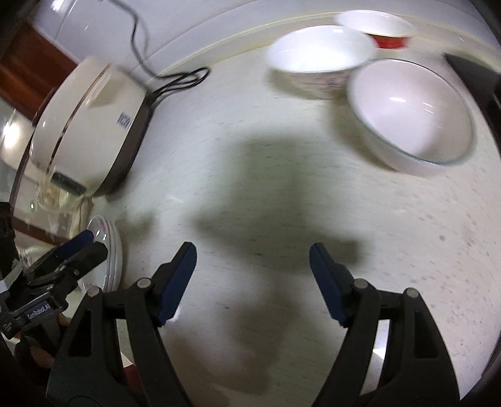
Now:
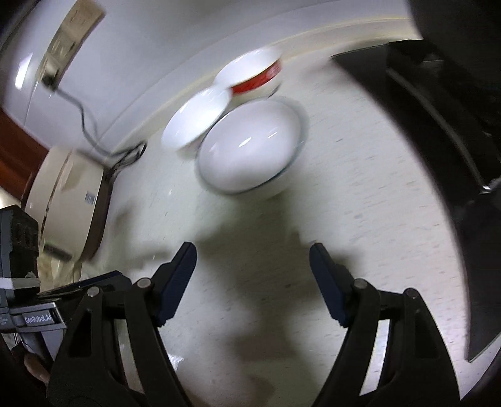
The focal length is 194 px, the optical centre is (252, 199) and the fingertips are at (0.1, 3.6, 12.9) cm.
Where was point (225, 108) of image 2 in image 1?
[375, 53]
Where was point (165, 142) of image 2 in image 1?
[272, 59]
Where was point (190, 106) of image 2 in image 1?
[313, 32]
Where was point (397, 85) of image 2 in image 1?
out of view
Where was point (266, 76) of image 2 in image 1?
[400, 42]
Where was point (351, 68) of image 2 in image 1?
[463, 73]
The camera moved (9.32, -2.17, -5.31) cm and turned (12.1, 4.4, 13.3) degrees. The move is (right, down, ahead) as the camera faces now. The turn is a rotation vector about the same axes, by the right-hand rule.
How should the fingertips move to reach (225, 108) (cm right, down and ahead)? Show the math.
Match in image 1: (375, 53)
Lens distortion: too large to triangulate
Depth: about 18.2 cm
Right of the camera: about -2.8 cm
Down from the camera: about -9.3 cm
From the fingertips = (right, down, depth) - fingertips = (-2.8, -9.3, 18.2) - (0.1, 3.6, 12.9) = (-2.9, -12.9, 5.3) cm
Would closing now pinch that exact spot? no
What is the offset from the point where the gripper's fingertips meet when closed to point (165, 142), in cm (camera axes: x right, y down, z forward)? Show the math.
Match in image 1: (272, 59)
Lens distortion: too large to triangulate
Depth: about 22.5 cm
Right of the camera: about -11.2 cm
Down from the camera: about -7.3 cm
From the fingertips = (right, down, depth) - fingertips = (-11.2, -7.3, 22.5) - (0.1, 3.6, 12.9) = (-11.3, -10.9, 9.6) cm
Would closing now pinch that exact spot? no
